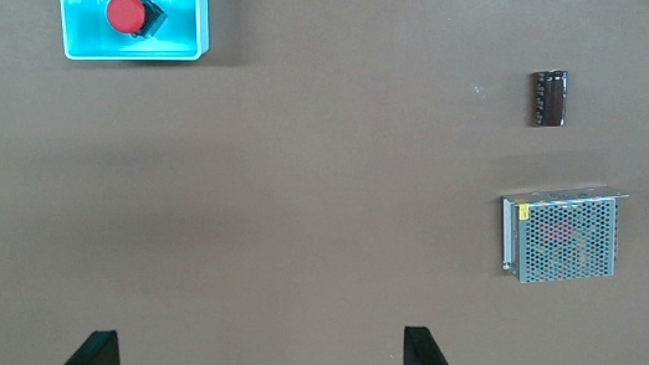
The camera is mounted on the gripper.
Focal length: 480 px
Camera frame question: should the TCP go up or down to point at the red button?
Up.

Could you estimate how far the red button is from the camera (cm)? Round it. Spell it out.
Forty-eight centimetres.

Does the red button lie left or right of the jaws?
Left.

